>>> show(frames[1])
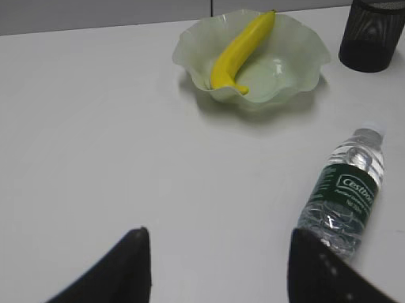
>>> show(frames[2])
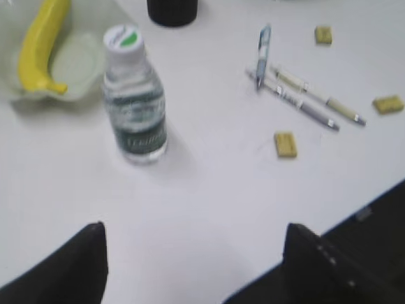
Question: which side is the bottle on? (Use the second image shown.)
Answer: Left.

